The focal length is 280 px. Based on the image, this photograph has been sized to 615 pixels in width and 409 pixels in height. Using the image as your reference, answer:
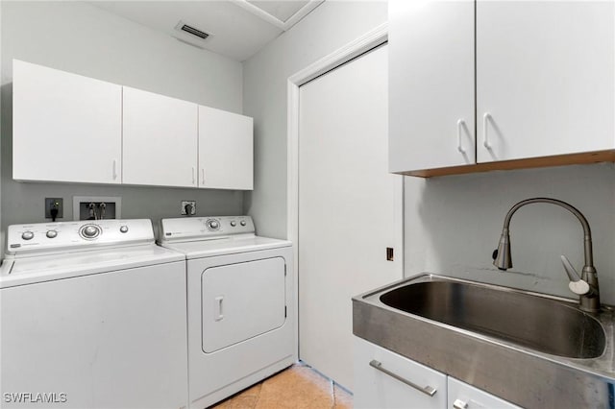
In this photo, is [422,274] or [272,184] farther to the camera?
[272,184]

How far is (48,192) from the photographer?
1.86 metres

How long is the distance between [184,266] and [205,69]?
1.90m

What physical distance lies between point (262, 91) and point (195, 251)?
1.60 meters

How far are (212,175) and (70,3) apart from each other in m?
1.50

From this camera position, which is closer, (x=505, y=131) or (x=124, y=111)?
(x=505, y=131)

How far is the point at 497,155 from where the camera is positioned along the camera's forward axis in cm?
94

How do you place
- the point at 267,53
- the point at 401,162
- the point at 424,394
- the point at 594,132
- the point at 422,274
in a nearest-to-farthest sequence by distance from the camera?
the point at 594,132
the point at 424,394
the point at 401,162
the point at 422,274
the point at 267,53

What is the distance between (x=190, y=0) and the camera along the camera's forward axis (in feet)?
6.43

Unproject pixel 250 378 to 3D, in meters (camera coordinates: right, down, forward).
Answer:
(-0.40, 1.21, 1.92)

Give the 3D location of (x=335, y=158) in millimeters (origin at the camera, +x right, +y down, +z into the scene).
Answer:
(198, -319, 1935)

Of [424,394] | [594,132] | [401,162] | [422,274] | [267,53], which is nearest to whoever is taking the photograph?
[594,132]

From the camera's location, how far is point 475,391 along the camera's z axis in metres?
0.78

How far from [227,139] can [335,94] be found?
0.98 metres

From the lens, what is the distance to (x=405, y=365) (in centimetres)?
95

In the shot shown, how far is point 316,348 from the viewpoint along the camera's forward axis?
2092 mm

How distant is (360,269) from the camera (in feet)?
5.87

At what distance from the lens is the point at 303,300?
2.21 meters

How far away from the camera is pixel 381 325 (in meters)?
1.01

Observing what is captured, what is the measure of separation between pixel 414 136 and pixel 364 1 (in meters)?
1.11

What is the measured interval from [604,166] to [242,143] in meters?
2.21

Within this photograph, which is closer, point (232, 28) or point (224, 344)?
point (224, 344)

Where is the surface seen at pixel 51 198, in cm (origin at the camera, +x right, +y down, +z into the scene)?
(-173, -4, 187)
